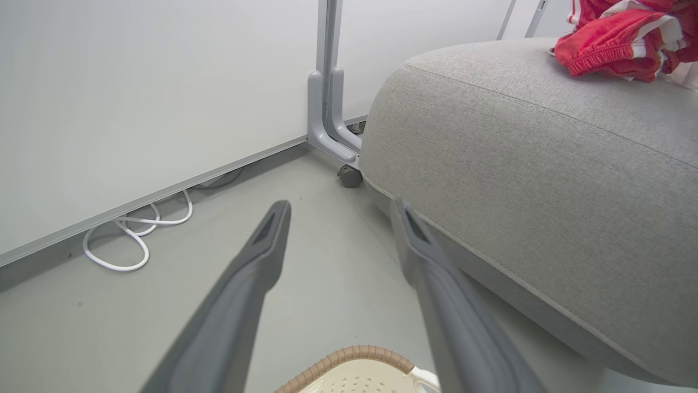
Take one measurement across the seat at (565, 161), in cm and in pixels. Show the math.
Real size: about 33.6 cm
Opposite edges: (513, 305), (597, 76)
Apparent size = sqrt((597 - 513)^2 + (305 - 76)^2) = 244 px
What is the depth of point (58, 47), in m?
0.306
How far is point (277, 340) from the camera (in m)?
0.393
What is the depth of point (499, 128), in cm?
32.2
